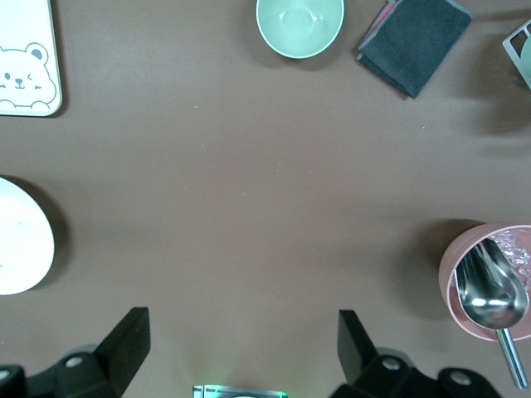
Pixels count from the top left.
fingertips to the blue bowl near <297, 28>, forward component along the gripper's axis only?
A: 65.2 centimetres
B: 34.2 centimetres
B
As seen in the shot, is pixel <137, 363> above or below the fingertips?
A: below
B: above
A
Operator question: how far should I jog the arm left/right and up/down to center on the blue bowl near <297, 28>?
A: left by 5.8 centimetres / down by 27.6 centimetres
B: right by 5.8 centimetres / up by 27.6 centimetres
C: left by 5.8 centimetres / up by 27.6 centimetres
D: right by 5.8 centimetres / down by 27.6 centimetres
B
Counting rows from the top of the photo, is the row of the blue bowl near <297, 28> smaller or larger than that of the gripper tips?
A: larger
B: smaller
B
